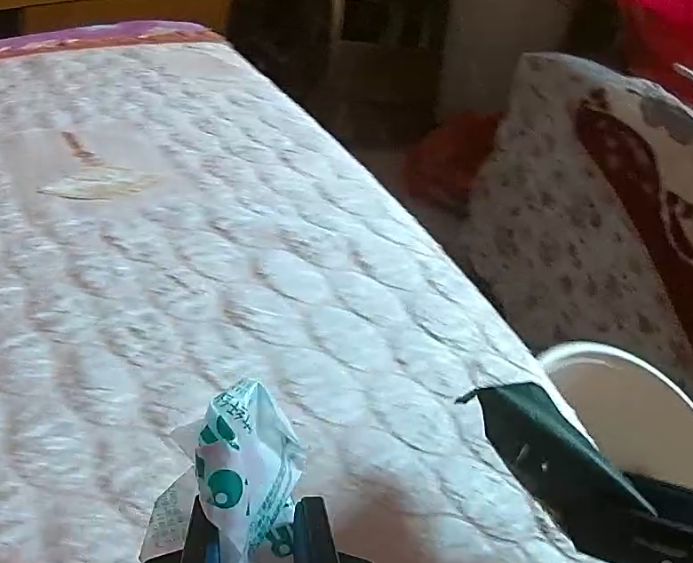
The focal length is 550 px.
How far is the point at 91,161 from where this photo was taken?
323 mm

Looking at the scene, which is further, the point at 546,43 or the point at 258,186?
the point at 546,43

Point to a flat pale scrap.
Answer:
(96, 186)

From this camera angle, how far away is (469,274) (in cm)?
109.4

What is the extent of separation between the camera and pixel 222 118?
0.407m

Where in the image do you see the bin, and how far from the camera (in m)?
(656, 391), 0.438 m

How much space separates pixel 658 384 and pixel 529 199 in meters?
0.519

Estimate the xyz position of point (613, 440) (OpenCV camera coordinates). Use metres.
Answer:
(0.267, 0.140, 0.476)

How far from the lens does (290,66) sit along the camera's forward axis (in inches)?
56.01

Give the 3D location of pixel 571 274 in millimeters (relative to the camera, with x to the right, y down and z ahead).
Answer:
(361, -23, 829)

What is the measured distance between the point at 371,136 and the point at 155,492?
1384mm

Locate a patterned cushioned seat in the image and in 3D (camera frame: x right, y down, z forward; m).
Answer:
(665, 222), at (0.430, -0.098, 0.648)

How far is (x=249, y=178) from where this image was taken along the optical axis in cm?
34.0

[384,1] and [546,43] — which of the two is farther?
[546,43]

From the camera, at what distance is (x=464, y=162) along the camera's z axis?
1247 millimetres

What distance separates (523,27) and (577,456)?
1.594m

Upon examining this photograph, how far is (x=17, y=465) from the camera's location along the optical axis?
6.18 inches

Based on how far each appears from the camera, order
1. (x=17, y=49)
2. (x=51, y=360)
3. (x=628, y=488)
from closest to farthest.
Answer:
(x=628, y=488) → (x=51, y=360) → (x=17, y=49)

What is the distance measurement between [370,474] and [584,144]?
68.5 cm

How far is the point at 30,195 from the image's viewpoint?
0.282m
